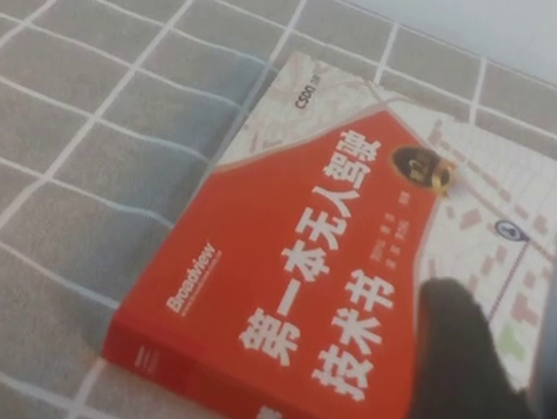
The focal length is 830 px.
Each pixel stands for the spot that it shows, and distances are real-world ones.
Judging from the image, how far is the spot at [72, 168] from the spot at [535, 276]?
16.6 cm
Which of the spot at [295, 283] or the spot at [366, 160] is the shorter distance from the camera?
The spot at [295, 283]
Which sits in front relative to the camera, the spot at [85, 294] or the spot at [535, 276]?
The spot at [85, 294]
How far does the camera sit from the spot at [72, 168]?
28.4 cm
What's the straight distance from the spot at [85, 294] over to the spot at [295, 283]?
6.3 cm
